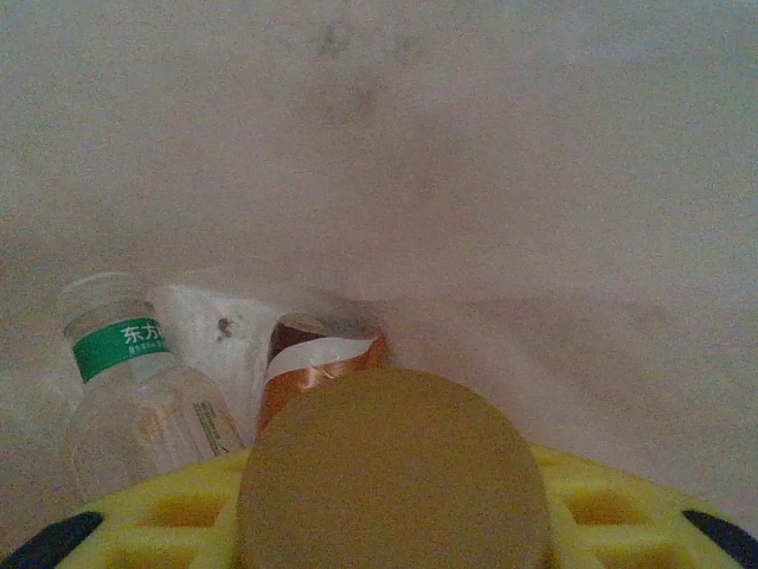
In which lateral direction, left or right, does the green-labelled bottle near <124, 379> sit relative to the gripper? left
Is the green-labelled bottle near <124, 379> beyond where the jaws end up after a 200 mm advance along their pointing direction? nope
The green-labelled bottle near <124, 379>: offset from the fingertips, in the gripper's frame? left by 117 mm, down by 56 mm, forward by 98 mm
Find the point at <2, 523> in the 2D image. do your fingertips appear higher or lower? higher
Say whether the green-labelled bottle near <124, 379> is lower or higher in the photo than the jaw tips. higher
